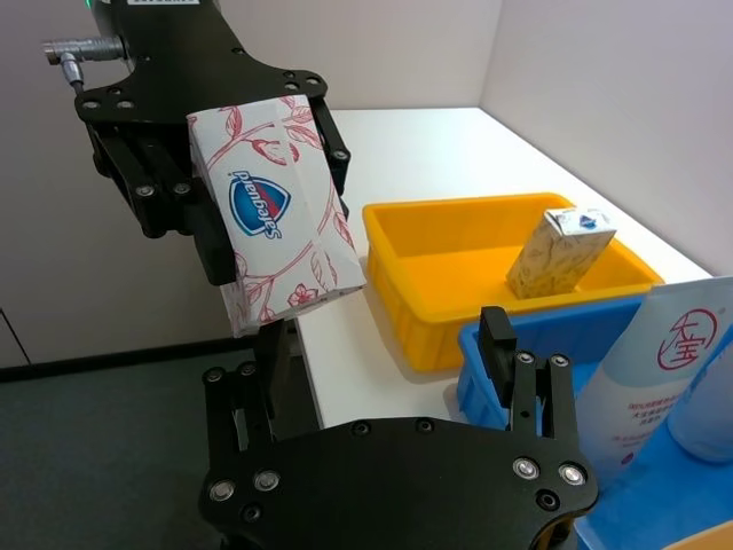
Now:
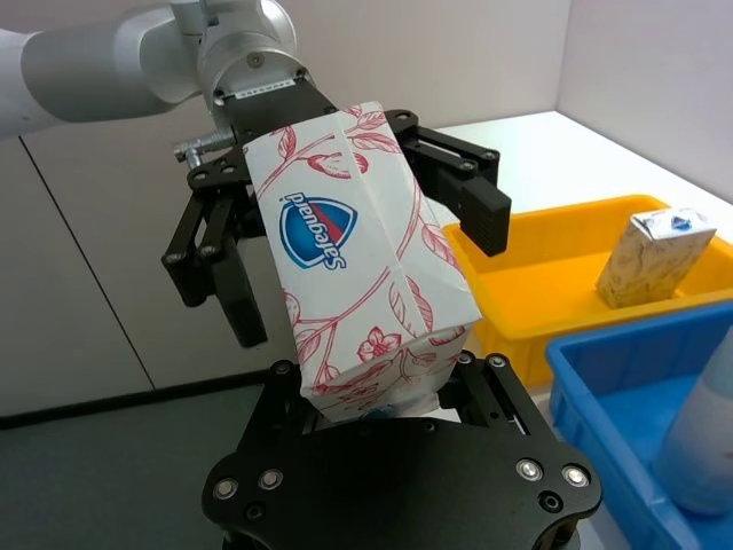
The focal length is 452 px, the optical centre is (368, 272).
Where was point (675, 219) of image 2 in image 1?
[583, 217]
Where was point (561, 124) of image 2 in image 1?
[483, 121]
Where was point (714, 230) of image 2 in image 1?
[614, 231]
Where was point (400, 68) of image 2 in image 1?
[332, 40]
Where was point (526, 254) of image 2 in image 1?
[445, 242]
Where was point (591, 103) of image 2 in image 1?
[512, 104]
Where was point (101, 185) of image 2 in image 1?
out of view
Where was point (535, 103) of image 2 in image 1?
[461, 97]
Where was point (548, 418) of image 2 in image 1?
[454, 402]
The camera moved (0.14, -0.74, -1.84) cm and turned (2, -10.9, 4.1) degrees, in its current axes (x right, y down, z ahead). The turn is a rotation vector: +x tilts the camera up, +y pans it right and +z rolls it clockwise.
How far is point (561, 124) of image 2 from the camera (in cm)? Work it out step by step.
Same point in image 1: (483, 121)
Lens distortion: small
With the camera's turn undone = (483, 121) rotated by (-2, 10.9, -4.1) degrees = (567, 117)
Disparity in y = 117 - 124 = -7 px, too small to triangulate
Depth by eye ~ 89.3 cm
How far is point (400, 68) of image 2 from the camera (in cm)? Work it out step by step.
Same point in image 1: (332, 40)
Lens distortion: small
With the camera's turn undone = (332, 40) rotated by (-2, 10.9, -4.1) degrees = (402, 60)
Disparity in y = 60 - 68 = -8 px, too small to triangulate
Depth by eye ~ 85.5 cm
